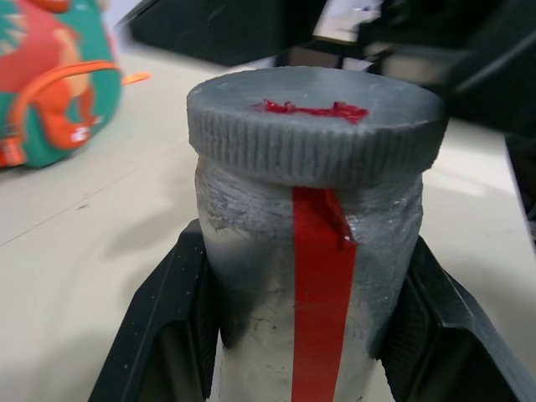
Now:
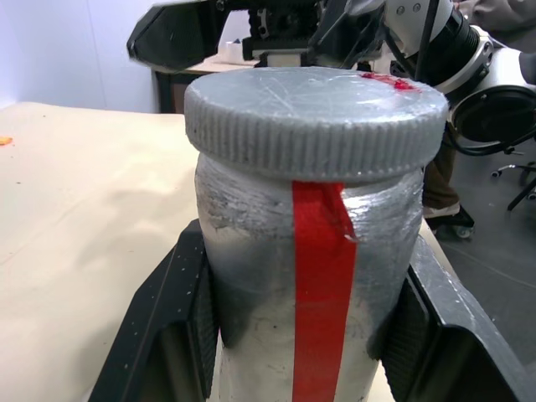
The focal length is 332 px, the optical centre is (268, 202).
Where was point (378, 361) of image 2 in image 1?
on the gripper
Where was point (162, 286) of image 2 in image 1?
on the gripper
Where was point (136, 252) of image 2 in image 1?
hidden
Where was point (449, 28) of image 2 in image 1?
out of view
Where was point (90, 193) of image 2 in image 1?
hidden
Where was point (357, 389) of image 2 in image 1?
on the gripper
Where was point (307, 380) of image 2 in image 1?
on the gripper
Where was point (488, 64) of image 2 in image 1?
out of view
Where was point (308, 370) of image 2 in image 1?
on the gripper
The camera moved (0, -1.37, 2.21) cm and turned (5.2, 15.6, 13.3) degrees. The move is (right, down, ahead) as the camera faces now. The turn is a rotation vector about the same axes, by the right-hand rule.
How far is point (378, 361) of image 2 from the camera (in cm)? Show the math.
In image 1: it moves with the camera, so can't triangulate
Estimated depth ≈ 7.6 cm
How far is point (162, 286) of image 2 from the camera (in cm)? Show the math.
In image 1: it moves with the camera, so can't triangulate
Estimated depth ≈ 6.3 cm
